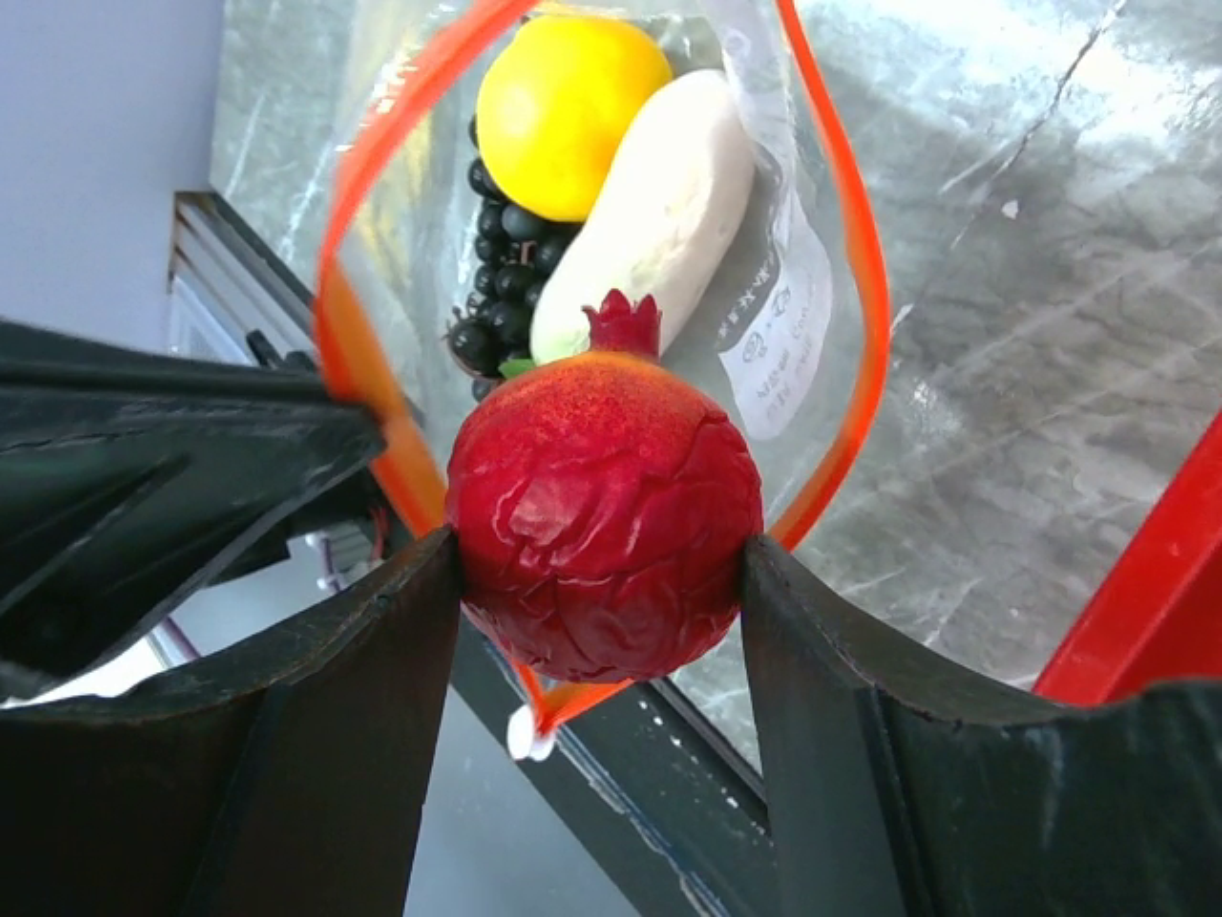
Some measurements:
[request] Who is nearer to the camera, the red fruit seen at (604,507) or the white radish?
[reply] The red fruit
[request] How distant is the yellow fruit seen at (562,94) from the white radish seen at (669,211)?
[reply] ~6.2 cm
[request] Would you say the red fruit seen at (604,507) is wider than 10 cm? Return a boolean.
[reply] False
